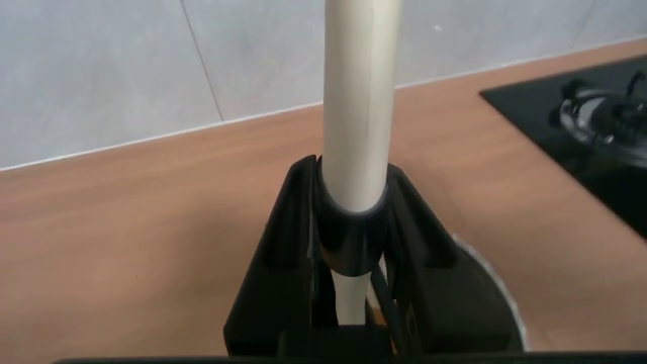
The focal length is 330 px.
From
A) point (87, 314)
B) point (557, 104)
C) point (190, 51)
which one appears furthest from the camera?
point (557, 104)

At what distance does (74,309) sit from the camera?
36.9 cm

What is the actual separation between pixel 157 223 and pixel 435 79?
59.7 centimetres

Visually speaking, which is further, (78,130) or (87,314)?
(78,130)

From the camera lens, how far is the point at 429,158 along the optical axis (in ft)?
1.767

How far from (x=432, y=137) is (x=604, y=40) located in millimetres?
587

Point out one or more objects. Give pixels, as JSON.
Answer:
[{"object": "cream utensil handle", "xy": [359, 92]}]

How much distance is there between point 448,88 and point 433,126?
0.405 feet

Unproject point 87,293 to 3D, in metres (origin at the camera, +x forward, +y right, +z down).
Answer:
(0.382, -0.283, 0.128)

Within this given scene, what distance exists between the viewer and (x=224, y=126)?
0.600 metres

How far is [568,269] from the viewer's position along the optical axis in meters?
0.407

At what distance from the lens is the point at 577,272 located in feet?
1.327

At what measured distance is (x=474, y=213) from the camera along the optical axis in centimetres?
46.6

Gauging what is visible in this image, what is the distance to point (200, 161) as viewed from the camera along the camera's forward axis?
53.6 centimetres

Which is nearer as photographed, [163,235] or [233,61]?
[163,235]

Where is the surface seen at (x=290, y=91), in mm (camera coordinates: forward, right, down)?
(617, -66, -179)

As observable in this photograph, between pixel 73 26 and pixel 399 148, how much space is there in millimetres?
515

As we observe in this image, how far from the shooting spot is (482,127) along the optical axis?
0.583m
